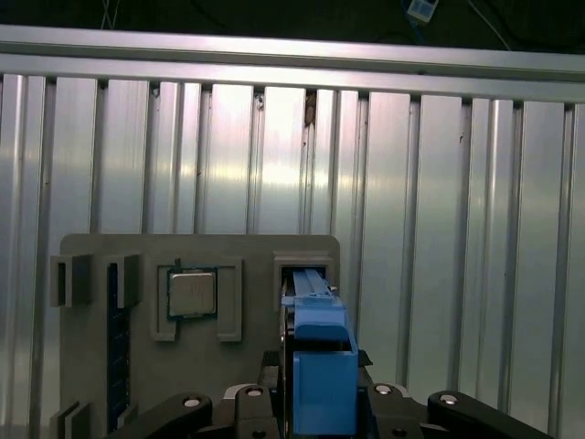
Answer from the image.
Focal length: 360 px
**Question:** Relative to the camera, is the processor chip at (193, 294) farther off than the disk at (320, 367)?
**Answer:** Yes.

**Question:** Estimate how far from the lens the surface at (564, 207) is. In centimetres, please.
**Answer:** ~28.1 cm.

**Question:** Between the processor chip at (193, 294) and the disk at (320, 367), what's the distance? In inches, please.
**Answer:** ~6.4 in.

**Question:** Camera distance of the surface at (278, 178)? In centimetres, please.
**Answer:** ~27.7 cm.

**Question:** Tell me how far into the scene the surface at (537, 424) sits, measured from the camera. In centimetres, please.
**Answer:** ~27.7 cm.

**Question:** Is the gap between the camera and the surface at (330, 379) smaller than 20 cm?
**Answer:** Yes.

